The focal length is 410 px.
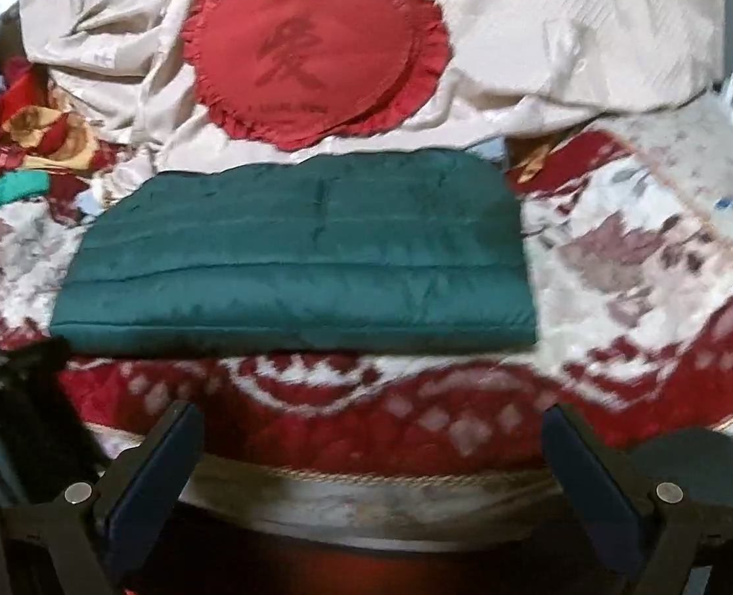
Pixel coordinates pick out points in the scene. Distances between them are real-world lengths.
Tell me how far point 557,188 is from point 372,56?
34.4 centimetres

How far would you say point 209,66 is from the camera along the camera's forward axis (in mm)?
561

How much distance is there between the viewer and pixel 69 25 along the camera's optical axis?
2.042 feet

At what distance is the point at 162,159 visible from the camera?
65.8 centimetres

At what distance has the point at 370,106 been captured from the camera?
0.594 m

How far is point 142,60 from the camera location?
616 millimetres

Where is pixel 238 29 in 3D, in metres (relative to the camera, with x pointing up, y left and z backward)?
(0.427, 0.206, -0.522)

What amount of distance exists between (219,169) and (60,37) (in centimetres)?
66.5

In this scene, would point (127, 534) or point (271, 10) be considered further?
point (271, 10)

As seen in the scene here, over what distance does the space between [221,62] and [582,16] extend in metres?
0.632

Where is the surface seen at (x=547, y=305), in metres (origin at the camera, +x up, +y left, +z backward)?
(-0.007, -0.159, -0.332)

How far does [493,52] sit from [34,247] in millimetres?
914

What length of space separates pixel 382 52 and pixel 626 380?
0.561m

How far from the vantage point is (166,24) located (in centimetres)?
57.3

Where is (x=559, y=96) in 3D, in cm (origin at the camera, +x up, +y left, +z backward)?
(33.2, -32.1, -55.9)

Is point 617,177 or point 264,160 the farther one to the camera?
point 264,160

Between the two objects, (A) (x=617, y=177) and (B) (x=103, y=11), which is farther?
(B) (x=103, y=11)

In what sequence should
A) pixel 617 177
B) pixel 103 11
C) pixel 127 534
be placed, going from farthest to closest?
pixel 103 11
pixel 617 177
pixel 127 534

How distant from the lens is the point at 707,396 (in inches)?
8.39

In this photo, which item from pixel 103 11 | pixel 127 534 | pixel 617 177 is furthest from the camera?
pixel 103 11

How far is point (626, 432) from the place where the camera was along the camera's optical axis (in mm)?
231

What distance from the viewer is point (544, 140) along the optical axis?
592mm

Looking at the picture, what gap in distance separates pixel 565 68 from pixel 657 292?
455 mm
